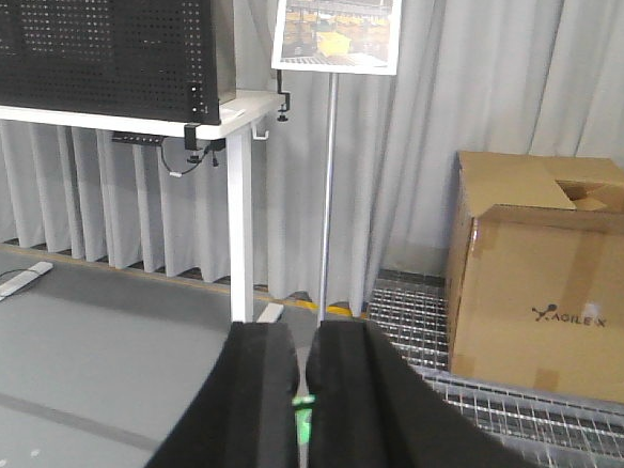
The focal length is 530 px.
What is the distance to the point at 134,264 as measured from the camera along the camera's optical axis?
89.42 inches

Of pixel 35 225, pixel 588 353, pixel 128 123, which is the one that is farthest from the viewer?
pixel 35 225

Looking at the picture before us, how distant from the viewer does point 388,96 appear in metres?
1.758

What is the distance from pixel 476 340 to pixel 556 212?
41.7cm

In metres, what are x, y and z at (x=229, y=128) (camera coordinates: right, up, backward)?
(-0.194, 0.246, -1.225)

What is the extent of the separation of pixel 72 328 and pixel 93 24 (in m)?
1.127

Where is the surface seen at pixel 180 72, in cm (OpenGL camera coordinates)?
(-29.4, 36.1, -116.6)

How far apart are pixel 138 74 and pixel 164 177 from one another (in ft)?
2.776

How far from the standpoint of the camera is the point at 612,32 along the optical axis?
157.9cm

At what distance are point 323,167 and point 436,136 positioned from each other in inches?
15.88

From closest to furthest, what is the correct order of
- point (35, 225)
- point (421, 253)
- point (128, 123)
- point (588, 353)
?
1. point (128, 123)
2. point (588, 353)
3. point (421, 253)
4. point (35, 225)

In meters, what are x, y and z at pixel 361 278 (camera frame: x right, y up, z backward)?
(0.182, -0.163, -1.944)

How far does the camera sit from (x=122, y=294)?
209.1 cm

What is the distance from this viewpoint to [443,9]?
1.668 m

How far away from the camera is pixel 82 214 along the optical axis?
2197mm

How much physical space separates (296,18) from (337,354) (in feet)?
4.163

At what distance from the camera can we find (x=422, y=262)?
2.038 metres

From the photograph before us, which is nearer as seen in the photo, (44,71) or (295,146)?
(44,71)

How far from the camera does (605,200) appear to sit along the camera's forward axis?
5.194 feet

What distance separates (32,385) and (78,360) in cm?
15.0

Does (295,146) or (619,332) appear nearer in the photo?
(619,332)

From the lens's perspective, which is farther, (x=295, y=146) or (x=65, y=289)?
(x=65, y=289)

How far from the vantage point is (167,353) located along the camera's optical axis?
1773 mm
